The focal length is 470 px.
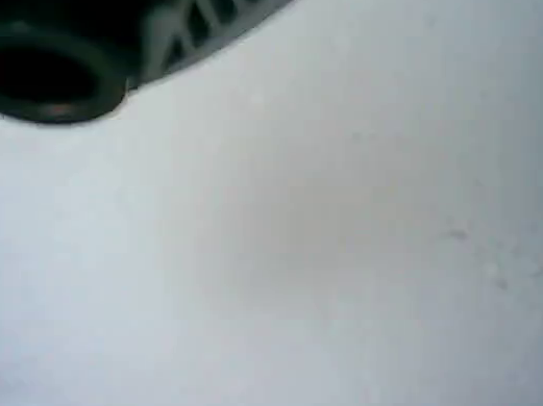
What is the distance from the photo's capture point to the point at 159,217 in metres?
0.223

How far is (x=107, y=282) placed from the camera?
0.720ft

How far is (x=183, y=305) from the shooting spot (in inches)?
8.73

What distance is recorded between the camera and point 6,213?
0.713ft

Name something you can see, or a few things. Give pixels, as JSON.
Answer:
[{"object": "black sleeve", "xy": [36, 73]}]

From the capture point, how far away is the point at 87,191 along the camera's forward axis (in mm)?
221

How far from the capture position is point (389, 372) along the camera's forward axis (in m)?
0.229
